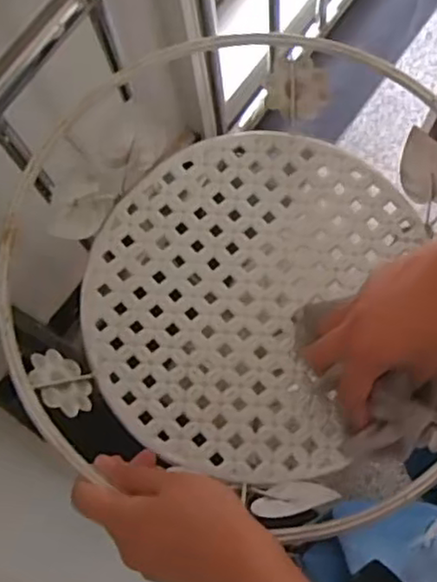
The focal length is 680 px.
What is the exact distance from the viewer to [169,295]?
1.602 ft

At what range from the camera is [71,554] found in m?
0.548

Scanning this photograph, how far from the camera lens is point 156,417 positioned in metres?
0.463

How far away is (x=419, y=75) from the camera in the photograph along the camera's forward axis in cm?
133.2

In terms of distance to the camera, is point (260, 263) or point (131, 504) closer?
point (131, 504)

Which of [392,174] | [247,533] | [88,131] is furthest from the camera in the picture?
[392,174]

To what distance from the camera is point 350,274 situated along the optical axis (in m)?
0.486

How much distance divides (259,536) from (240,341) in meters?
0.162

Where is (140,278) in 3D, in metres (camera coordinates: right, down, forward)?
(-0.055, -0.008, 0.492)

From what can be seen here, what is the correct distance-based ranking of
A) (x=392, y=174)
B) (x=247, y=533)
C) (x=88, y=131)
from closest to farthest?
(x=247, y=533), (x=88, y=131), (x=392, y=174)

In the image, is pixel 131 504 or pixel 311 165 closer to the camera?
pixel 131 504

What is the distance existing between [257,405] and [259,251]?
11.2 centimetres

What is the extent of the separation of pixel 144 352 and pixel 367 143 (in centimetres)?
92.4

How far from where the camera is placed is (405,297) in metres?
0.382

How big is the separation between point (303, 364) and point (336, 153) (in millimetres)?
161

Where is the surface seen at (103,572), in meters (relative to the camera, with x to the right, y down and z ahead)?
(-0.091, 0.223, 0.535)

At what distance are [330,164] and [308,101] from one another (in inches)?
1.87

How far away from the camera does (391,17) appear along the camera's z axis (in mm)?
1406

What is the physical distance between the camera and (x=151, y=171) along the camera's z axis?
51.1cm

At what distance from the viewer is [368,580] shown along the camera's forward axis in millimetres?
330

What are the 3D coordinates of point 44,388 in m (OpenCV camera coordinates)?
(-0.109, 0.061, 0.433)

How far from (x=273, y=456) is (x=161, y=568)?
0.376ft
